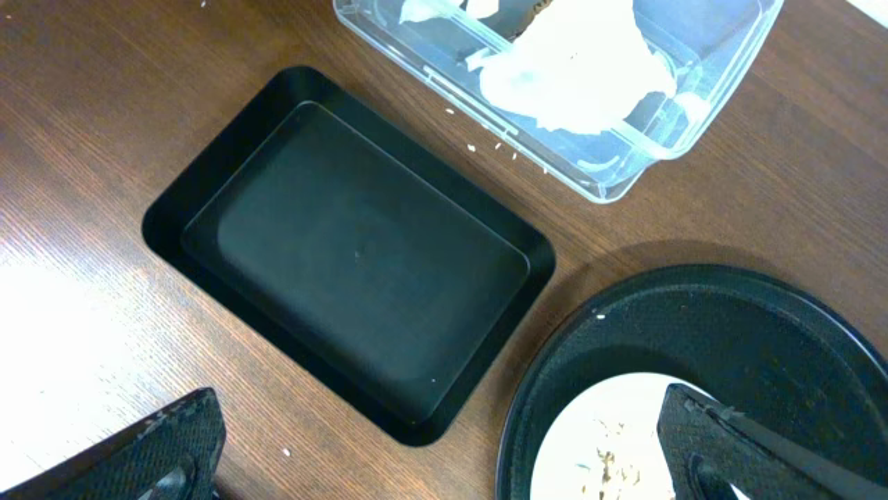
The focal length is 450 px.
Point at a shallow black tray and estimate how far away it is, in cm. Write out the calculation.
Pixel: (380, 270)
Edge pixels: (213, 141), (494, 356)
Size in pixels = √((494 − 213)² + (356 − 141)²) = 354 px
Physical size ≈ 27.8 cm
Distance = focal length × physical size / size in pixels = 450 × 27.8 / 354 = 35.3 cm
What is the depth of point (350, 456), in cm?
34.2
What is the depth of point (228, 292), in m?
0.360
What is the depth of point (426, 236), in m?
0.383
